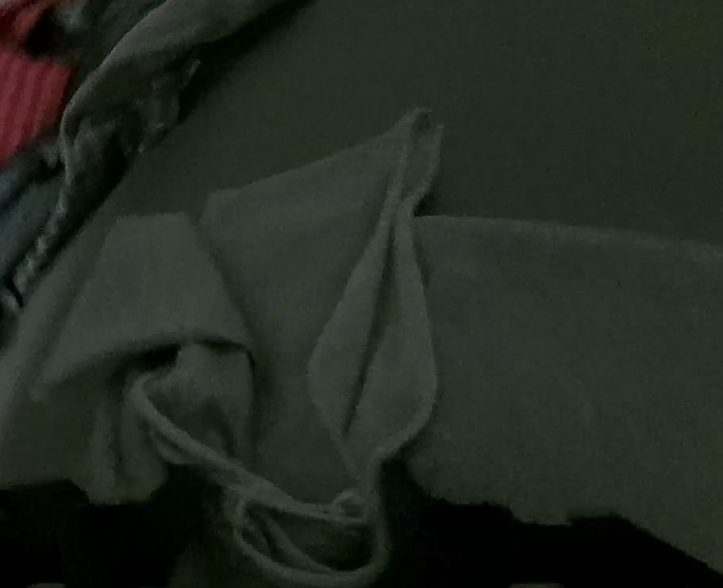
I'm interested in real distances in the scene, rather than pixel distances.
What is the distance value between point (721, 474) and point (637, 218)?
3.29 inches

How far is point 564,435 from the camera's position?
12.7 centimetres

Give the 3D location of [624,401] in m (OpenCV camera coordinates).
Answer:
(0.061, 0.024, 0.124)

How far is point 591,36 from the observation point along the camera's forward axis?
0.217 m

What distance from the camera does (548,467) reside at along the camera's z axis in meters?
0.125

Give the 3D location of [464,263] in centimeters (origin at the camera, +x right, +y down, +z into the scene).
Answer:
(3.0, -0.9, 16.6)

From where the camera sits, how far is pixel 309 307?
0.183 metres

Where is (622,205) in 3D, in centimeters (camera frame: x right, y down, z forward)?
(8.1, -2.8, 16.8)

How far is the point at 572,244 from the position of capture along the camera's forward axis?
152mm

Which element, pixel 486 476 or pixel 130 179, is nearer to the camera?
pixel 486 476

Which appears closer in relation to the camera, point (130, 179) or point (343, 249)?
point (343, 249)

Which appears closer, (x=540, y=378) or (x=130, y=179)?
(x=540, y=378)

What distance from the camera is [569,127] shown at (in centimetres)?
19.7

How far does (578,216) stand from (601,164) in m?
0.023

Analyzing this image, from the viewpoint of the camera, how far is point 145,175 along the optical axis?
0.366 meters

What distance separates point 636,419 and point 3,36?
0.441 metres

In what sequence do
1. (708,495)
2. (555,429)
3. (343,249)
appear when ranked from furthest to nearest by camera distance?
1. (343,249)
2. (555,429)
3. (708,495)

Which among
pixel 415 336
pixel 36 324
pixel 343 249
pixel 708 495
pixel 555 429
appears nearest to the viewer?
pixel 708 495

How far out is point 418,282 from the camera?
167 millimetres

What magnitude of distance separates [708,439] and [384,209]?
0.391 ft

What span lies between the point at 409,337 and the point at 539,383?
1.50 inches

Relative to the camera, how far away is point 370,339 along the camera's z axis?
0.163 metres

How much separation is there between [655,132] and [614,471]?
119mm
